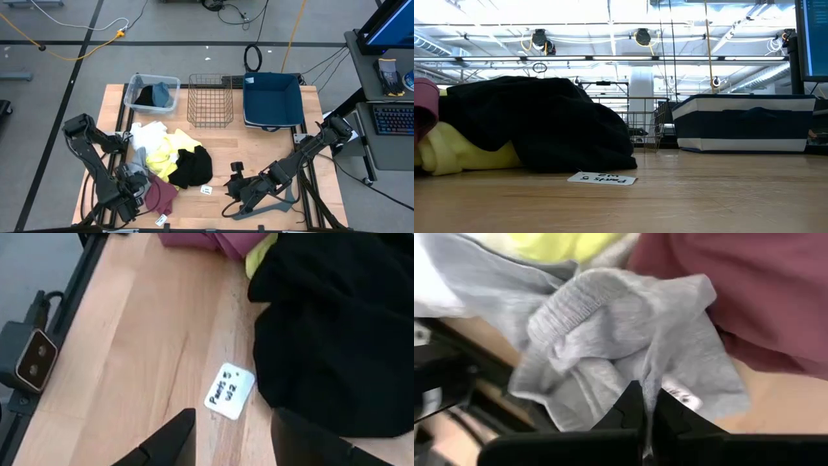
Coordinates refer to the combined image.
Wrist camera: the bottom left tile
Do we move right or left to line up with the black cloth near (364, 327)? right
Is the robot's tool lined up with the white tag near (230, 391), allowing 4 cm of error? no
